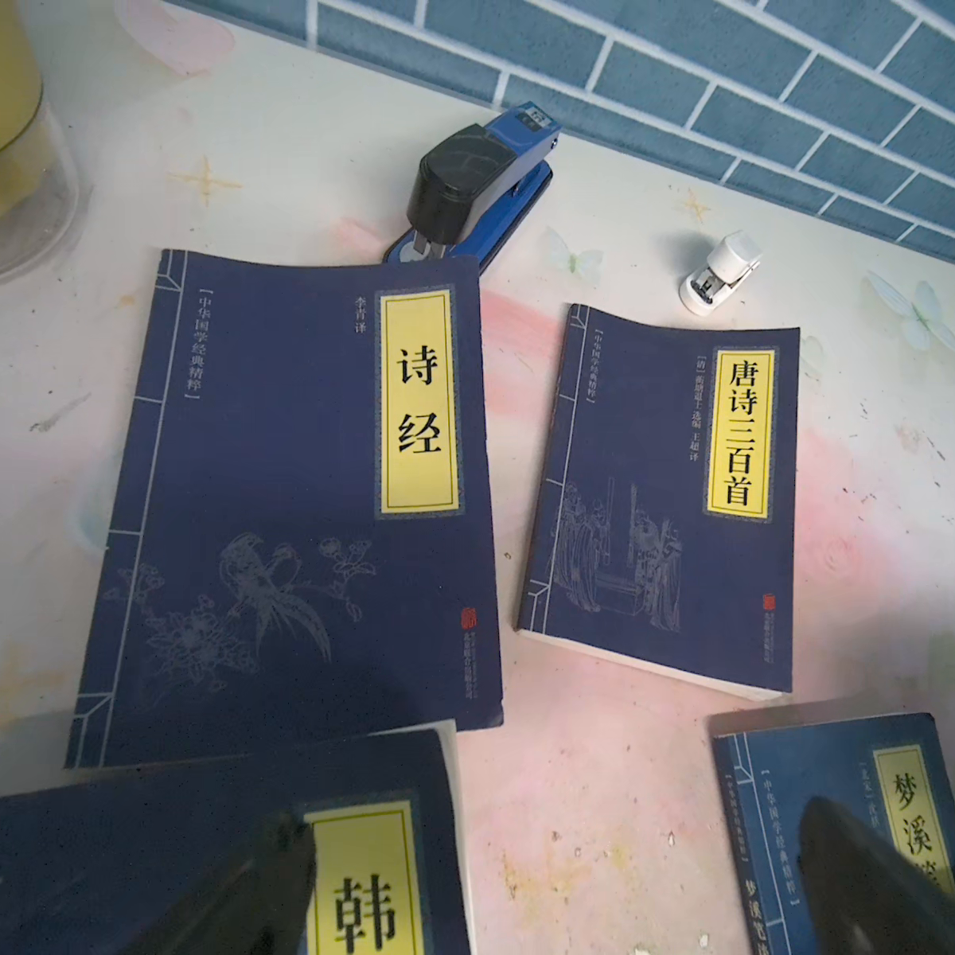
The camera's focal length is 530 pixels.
- Reading the image from its top edge downward, does the blue stapler come before the book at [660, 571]?
- Yes.
- If y counts upward from the bottom of the image, does min(y of the blue stapler, y of the book) equal the y of the blue stapler?
- No.
- If the photo is rotated 180 degrees, on which side of the blue stapler does the book appear, left or right?
- Left.
- Panning a tight window horizontally from the blue stapler toward the book: is that a pan to the right or left?
- Right.
